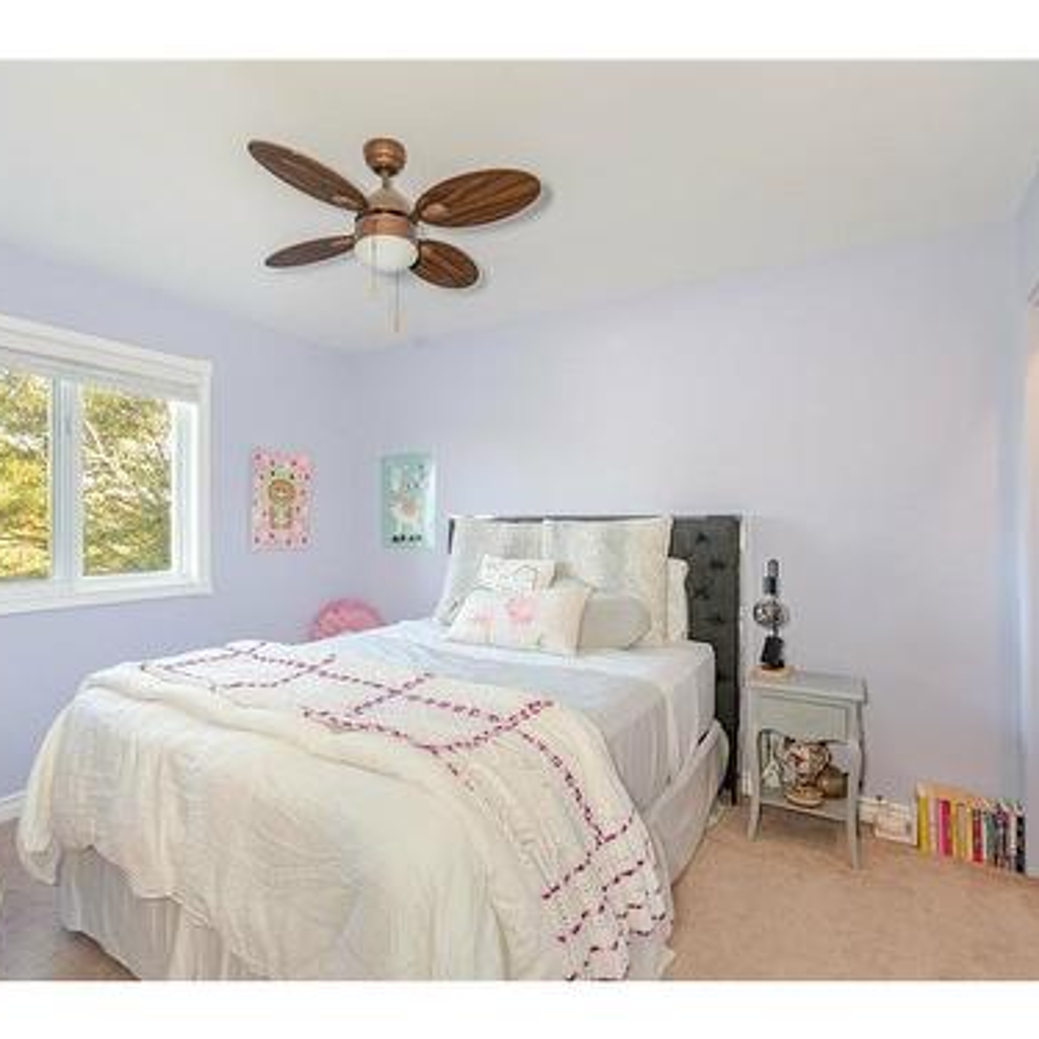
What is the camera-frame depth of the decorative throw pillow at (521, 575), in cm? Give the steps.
Opposite edges: (478, 572), (555, 577)
Physical size across the view ~ 36.1 cm
Apparent size = sqrt((555 - 478)**2 + (577 - 572)**2) = 77 px
Focal length ~ 630 px
Depth = focal length * physical size / apparent size = 630 * 36.1 / 77 = 295.4 cm
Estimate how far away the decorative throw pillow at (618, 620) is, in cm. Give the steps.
Opposite edges: (581, 621), (650, 620)
Physical size across the view ~ 29.3 cm
Apparent size = sqrt((650 - 581)**2 + (621 - 620)**2) = 69 px
Depth = focal length * physical size / apparent size = 630 * 29.3 / 69 = 267.5 cm
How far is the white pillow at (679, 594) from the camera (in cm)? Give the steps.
Opposite edges: (676, 557), (677, 642)
Physical size across the view ~ 38.6 cm
Apparent size = sqrt((677 - 676)**2 + (642 - 557)**2) = 85 px
Depth = focal length * physical size / apparent size = 630 * 38.6 / 85 = 286.1 cm
